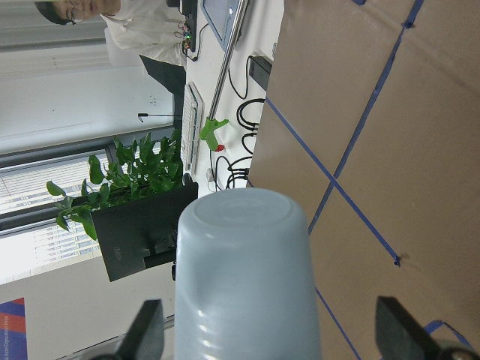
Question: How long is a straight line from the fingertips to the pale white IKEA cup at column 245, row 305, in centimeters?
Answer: 2.0

